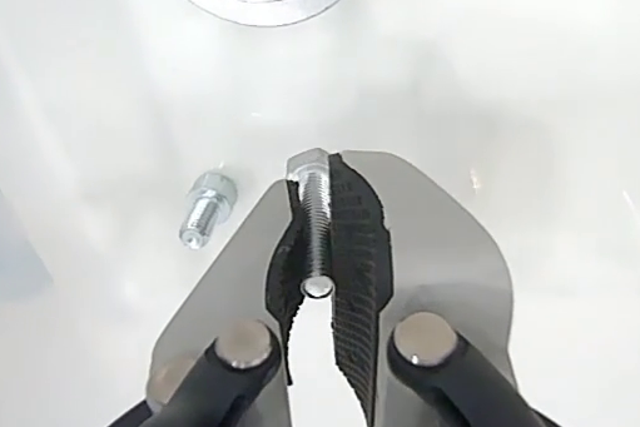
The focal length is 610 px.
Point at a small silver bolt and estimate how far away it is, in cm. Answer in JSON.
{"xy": [211, 202], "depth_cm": 16.2}
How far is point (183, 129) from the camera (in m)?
0.15
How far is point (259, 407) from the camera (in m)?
0.08
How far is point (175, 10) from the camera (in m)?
0.14
